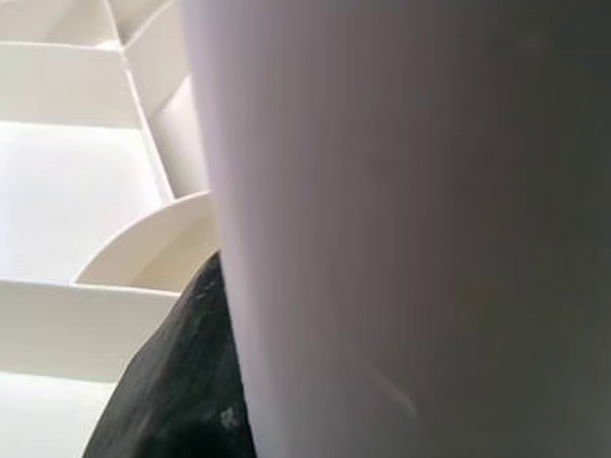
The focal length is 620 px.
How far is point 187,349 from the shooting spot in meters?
0.066

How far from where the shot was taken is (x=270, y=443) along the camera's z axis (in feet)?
0.214

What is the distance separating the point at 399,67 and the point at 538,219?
18mm

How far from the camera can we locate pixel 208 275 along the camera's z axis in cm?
7.6

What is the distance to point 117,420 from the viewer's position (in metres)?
0.065

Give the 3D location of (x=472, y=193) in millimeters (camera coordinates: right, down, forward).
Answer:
(14, -3, 52)

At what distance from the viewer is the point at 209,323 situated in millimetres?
68

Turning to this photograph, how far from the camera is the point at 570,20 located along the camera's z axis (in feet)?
0.143

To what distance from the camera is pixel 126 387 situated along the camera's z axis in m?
0.069

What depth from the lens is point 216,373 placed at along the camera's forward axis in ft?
0.209

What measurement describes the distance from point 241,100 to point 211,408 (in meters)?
0.030

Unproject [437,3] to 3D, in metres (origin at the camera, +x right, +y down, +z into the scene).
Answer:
(0.010, -0.017, 0.046)

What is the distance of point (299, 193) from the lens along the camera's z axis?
6.0cm

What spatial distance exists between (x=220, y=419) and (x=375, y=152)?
2.9 centimetres

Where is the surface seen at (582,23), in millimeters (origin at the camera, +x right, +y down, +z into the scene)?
(21, -15, 44)
